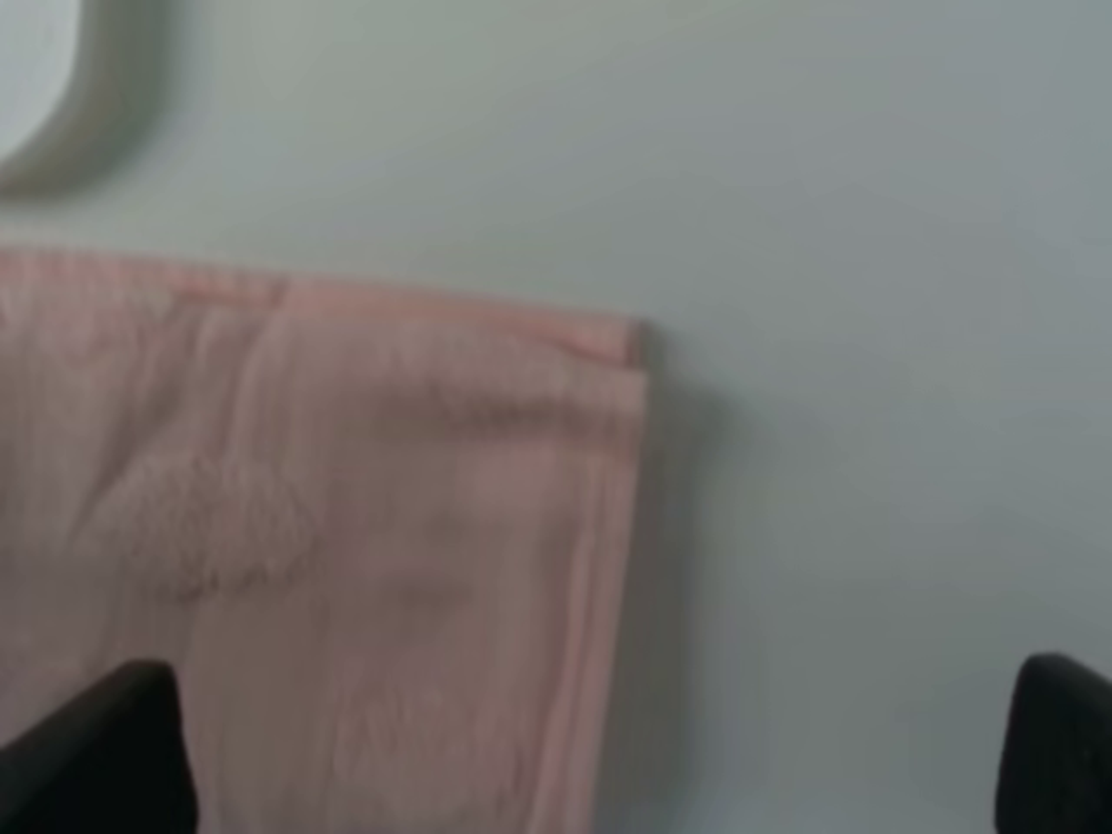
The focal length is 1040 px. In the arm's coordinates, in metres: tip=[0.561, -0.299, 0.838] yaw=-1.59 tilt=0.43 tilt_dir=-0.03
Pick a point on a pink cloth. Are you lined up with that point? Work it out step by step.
Pink cloth: pixel (344, 499)
Spot straight below the gripper: (572, 587)
Gap right in the picture ≈ -0.049 m
Gap up in the picture ≈ 0.019 m
Picture right, in the arm's axes = (cos(yaw), sin(yaw)) = (cos(-1.59), sin(-1.59)) = (-0.019, -1.000)
Picture up, in the arm's axes = (-sin(yaw), cos(yaw)) = (1.000, -0.019)
Move = gap right × picture right + gap up × picture up = -0.049 × (-0.019, -1.000) + 0.019 × (1.000, -0.019) = (0.020, 0.049) m
Goal = tip + move = (0.561, -0.299) + (0.020, 0.049) = (0.581, -0.250) m
Distance to move = √(0.020² + 0.049²) = 0.053 m
Lined up (within 0.02 m)? 0.053 ≥ 0.02, so no
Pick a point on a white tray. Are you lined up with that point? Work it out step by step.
White tray: pixel (44, 33)
Spot straight below the gripper: (572, 587)
Gap right in the picture ≈ -0.119 m
Gap up in the picture ≈ 0.126 m
Picture right, in the arm's axes = (cos(yaw), sin(yaw)) = (cos(-1.59), sin(-1.59)) = (-0.019, -1.000)
Picture up, in the arm's axes = (-sin(yaw), cos(yaw)) = (1.000, -0.019)
Move = gap right × picture right + gap up × picture up = -0.119 × (-0.019, -1.000) + 0.126 × (1.000, -0.019) = (0.128, 0.117) m
Goal = tip + move = (0.561, -0.299) + (0.128, 0.117) = (0.689, -0.182) m
Distance to move = √(0.128² + 0.117²) = 0.173 m
Lined up (within 0.02 m)? 0.173 ≥ 0.02, so no
